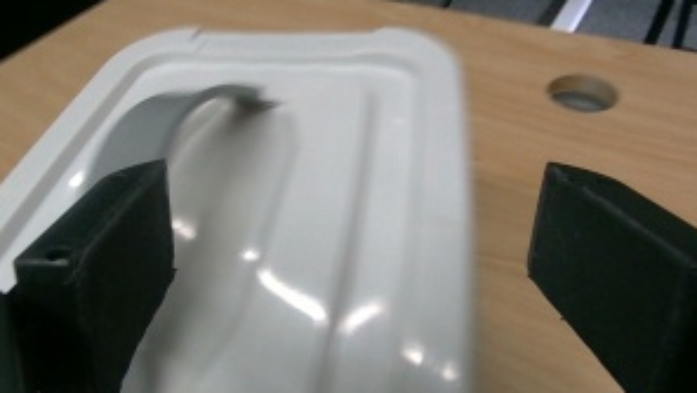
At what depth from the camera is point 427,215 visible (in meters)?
0.167

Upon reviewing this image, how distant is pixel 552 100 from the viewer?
40.2 cm

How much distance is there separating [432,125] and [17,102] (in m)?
0.454

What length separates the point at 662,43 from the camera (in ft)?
4.919

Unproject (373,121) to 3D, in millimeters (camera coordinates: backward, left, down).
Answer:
(-204, -9, -30)

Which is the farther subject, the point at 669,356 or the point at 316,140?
the point at 316,140

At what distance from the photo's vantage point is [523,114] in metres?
0.393

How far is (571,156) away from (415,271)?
247mm

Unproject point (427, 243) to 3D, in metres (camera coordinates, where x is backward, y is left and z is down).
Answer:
(-0.160, -0.024, 0.014)

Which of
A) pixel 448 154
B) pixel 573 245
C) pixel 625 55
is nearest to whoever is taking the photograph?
pixel 573 245

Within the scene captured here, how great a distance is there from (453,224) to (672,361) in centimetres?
9.1

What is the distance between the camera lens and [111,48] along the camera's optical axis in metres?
0.523

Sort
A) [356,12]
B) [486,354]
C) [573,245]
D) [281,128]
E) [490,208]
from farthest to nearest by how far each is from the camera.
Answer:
[356,12], [490,208], [486,354], [281,128], [573,245]

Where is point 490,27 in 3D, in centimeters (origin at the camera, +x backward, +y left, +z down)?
(-48.1, -13.1, -15.8)

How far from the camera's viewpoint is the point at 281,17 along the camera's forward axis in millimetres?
532

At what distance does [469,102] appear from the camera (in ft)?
1.339

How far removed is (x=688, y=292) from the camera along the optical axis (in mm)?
70

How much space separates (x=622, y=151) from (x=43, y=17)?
3.328 feet

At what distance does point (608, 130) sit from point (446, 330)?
11.43 inches

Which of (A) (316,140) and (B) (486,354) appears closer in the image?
(A) (316,140)

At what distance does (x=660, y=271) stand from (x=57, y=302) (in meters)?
0.080

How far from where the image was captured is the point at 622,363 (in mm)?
83

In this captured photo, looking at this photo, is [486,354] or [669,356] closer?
[669,356]
